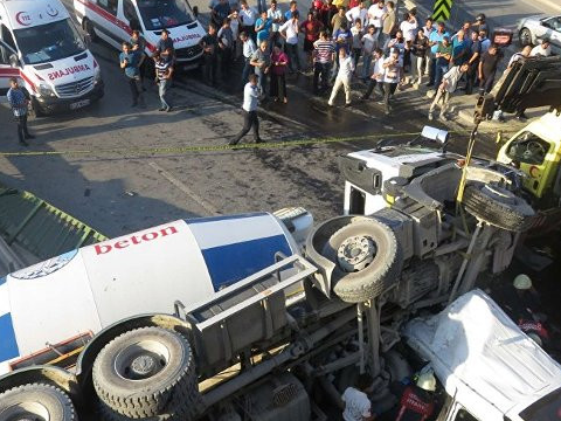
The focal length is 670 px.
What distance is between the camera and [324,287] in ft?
23.3

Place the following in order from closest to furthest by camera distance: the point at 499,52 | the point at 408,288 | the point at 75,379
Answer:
1. the point at 75,379
2. the point at 408,288
3. the point at 499,52

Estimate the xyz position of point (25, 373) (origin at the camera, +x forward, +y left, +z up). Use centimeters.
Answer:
(607, 236, -151)

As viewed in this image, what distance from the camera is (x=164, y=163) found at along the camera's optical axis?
13.7 m

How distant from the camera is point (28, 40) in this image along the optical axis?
14.7 meters

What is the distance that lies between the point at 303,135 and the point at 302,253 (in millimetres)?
7800

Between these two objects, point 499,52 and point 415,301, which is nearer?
point 415,301

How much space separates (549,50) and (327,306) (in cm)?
1303

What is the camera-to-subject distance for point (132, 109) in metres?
15.9

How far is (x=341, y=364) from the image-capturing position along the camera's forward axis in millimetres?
7803

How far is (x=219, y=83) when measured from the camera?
17.3 m

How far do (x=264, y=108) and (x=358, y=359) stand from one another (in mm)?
9483

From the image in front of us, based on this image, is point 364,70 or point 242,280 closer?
point 242,280

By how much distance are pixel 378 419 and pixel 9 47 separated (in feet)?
38.1

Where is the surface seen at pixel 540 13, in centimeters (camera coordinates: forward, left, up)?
(2225, -837, 636)

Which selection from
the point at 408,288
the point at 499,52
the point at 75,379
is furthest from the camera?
the point at 499,52

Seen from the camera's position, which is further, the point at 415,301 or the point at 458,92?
the point at 458,92

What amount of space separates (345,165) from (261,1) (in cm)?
1170

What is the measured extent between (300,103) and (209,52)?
2.64 metres

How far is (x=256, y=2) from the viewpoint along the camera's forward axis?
834 inches

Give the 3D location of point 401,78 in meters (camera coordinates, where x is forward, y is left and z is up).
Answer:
(17.59, -3.11, 3.40)

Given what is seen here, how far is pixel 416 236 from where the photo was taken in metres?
7.60

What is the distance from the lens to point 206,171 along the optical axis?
44.1 feet
